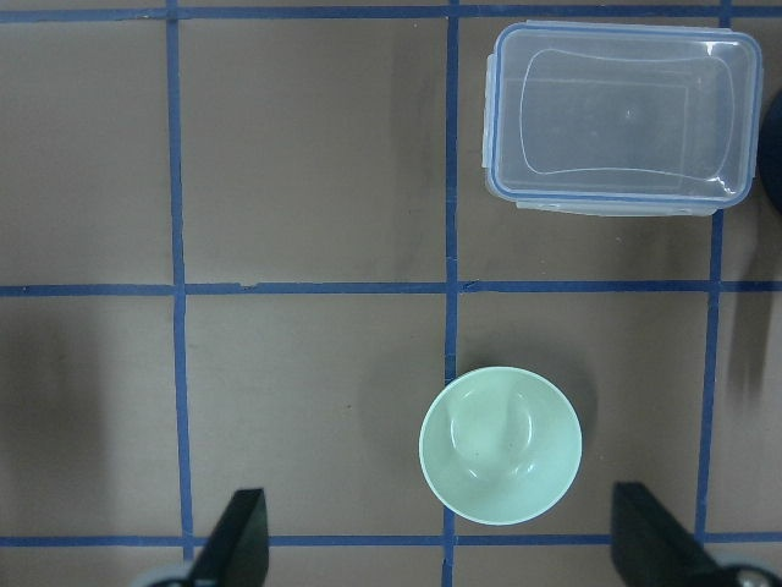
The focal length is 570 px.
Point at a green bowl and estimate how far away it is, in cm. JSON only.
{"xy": [501, 431], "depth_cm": 52.2}
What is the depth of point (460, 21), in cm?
49.3
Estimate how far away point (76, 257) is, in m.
0.512
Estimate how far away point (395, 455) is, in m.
0.530
